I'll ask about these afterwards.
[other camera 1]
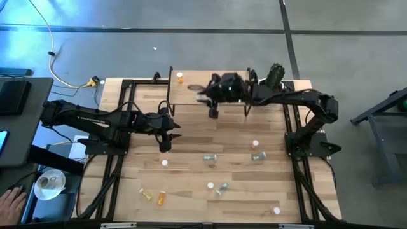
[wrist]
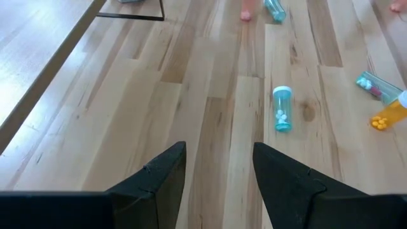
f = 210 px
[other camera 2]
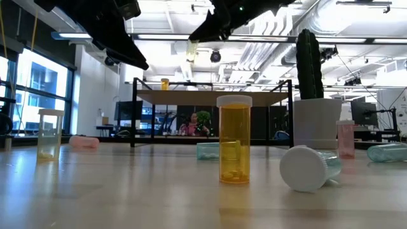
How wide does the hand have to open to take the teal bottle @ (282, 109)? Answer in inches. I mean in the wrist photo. Around 0.9 in.
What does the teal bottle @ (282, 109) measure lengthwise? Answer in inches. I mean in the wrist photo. Around 2.6 in.
